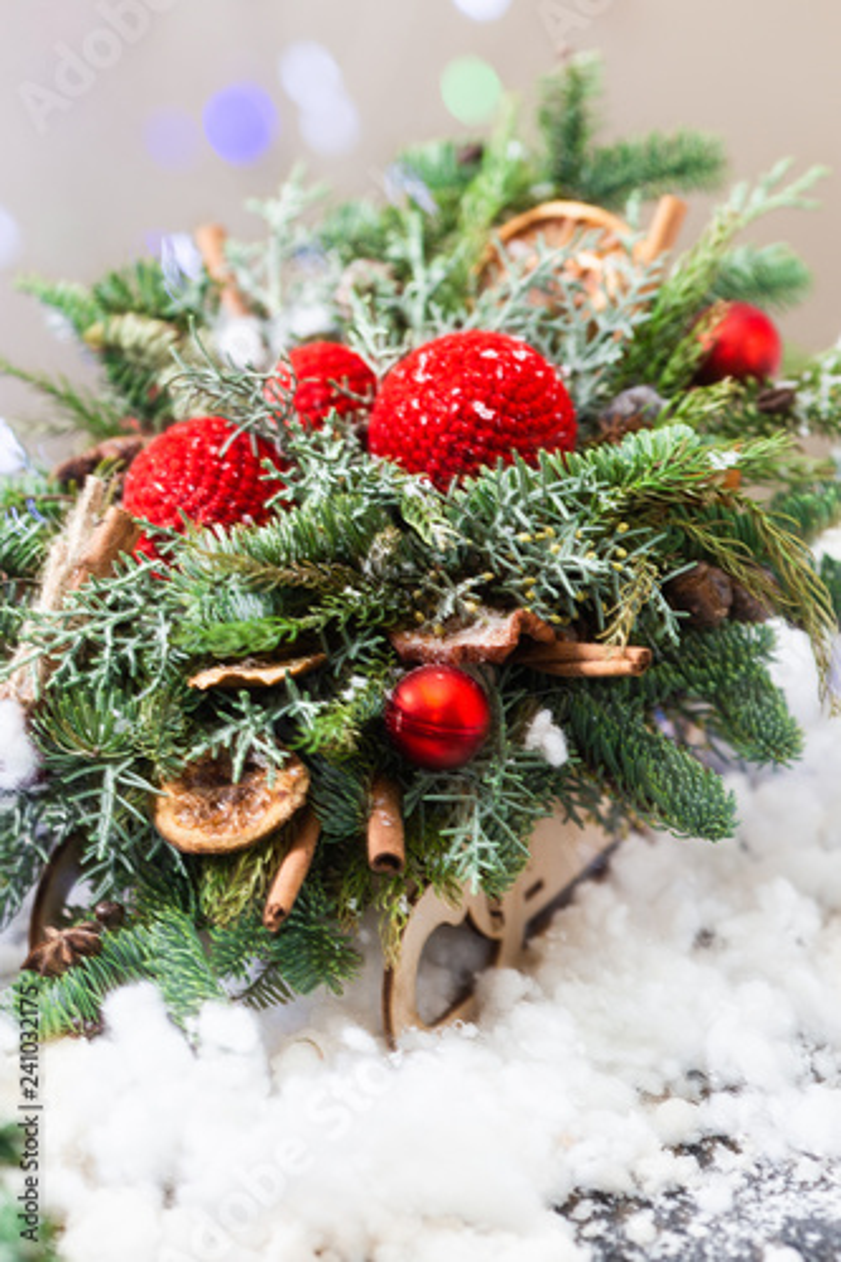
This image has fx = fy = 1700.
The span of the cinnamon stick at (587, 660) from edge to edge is eleven millimetres.
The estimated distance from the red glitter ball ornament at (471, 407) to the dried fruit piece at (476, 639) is eighty-four millimetres.
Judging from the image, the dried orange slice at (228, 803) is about fifty-three millimetres long.
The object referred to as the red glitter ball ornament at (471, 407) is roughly sixty-nine millimetres long.
